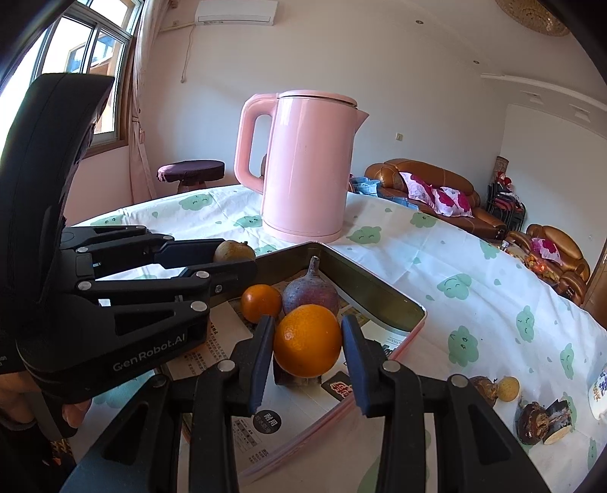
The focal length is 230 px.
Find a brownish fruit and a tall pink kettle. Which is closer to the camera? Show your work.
Brownish fruit: pixel (230, 250), depth: about 14.8 cm
Tall pink kettle: pixel (302, 187), depth: about 32.0 cm
Depths: 14.8 < 32.0
Closer: brownish fruit
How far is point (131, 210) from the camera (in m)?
0.322
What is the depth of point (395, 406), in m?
0.056
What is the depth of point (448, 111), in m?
2.325
